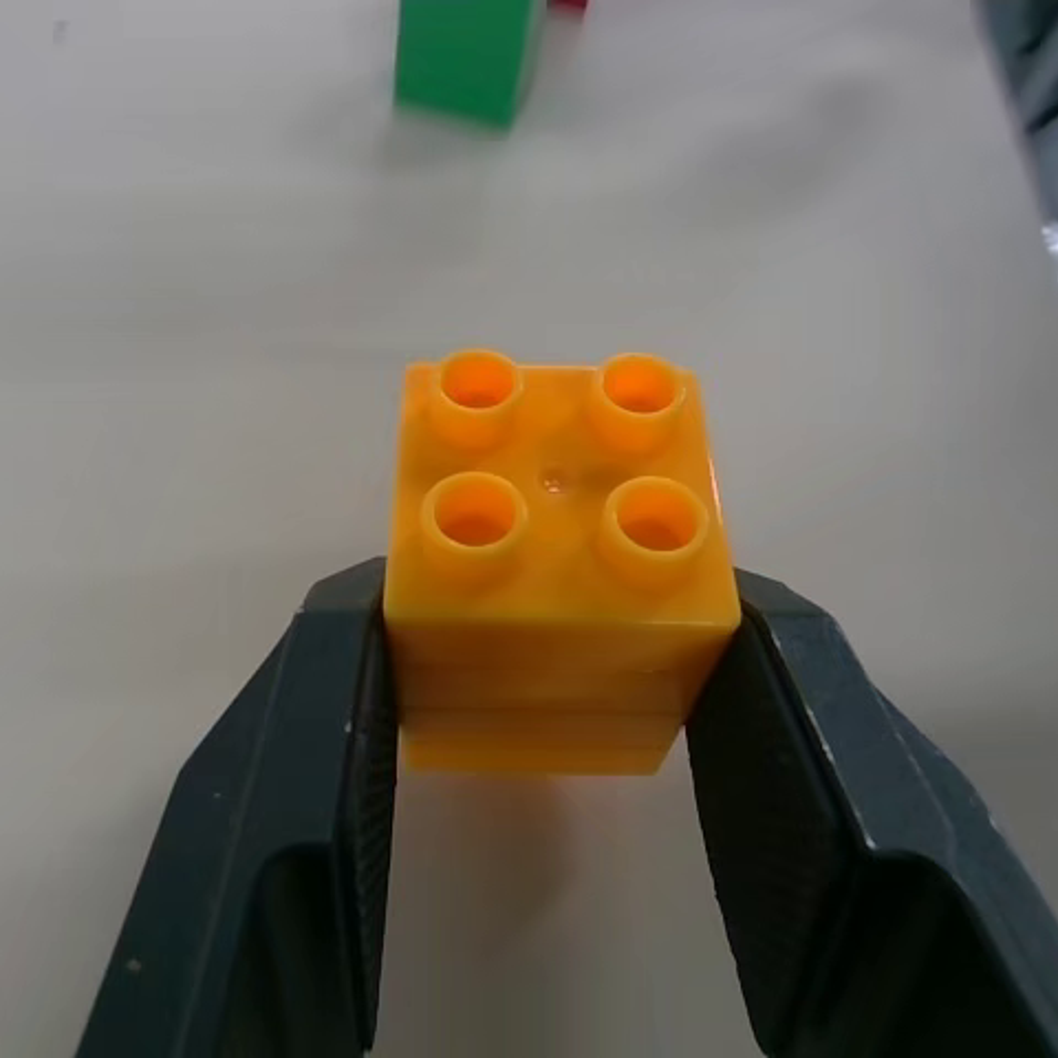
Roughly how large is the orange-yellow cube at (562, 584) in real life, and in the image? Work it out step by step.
Actual size ≈ 4.5 cm
Opposite edges: (557, 769), (568, 366)
Size in pixels = √((568 − 557)² + (769 − 366)²) = 403 px
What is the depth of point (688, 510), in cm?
7.9
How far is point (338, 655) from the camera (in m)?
0.074
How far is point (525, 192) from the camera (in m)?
0.197
